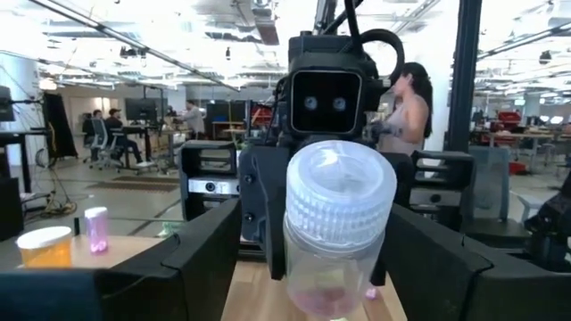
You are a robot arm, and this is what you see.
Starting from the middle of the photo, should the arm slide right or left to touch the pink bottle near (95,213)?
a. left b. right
a
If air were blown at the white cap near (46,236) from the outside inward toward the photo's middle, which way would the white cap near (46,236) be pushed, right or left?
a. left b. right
b
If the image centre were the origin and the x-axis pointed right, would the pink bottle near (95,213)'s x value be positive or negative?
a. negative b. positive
a
